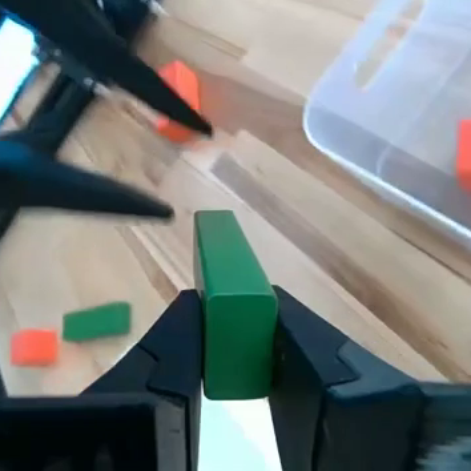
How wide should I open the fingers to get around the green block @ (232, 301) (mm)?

I'd say 15 mm.

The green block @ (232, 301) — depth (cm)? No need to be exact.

Close to 8 cm.

